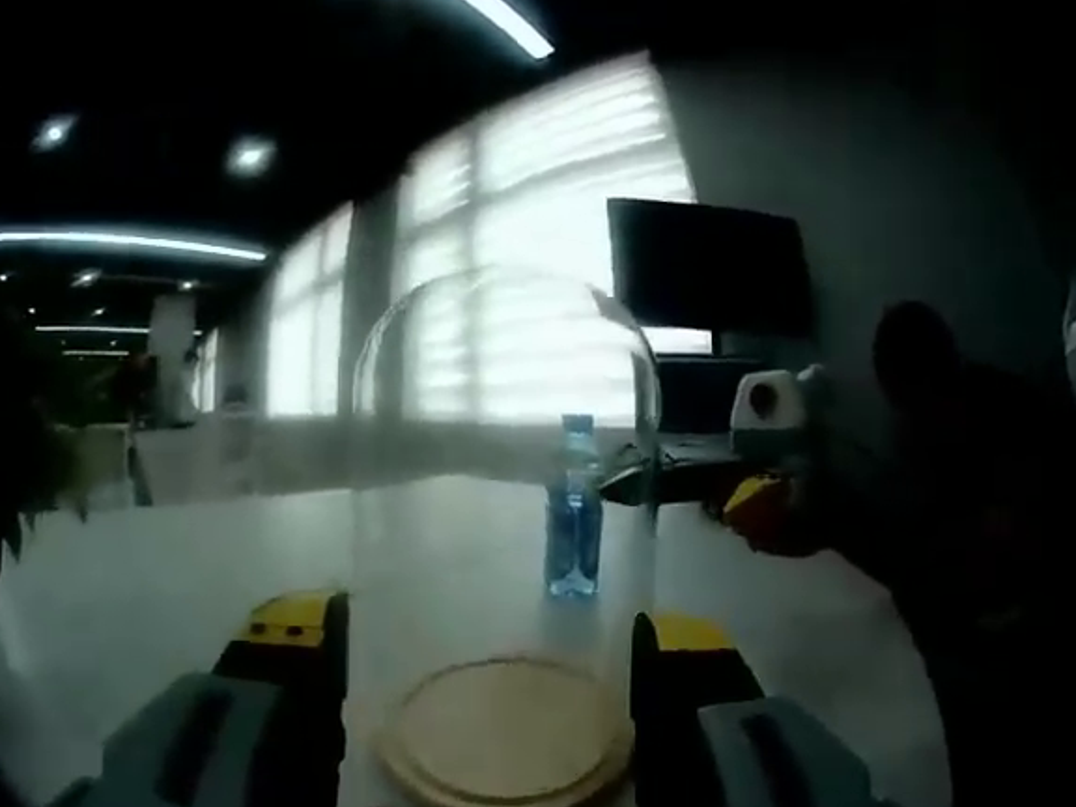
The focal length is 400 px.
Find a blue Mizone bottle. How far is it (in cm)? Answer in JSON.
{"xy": [565, 501], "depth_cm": 43.1}
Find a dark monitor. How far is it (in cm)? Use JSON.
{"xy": [693, 264], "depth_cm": 91.6}
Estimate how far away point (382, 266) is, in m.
2.361
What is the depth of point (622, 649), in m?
0.316
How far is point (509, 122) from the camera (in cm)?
172.1
